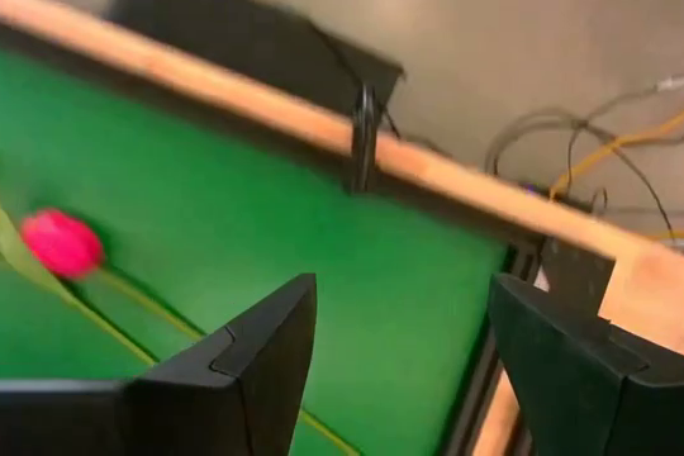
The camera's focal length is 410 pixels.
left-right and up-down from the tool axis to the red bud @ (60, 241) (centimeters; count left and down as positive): [22, 5]
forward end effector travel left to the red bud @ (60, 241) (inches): 6
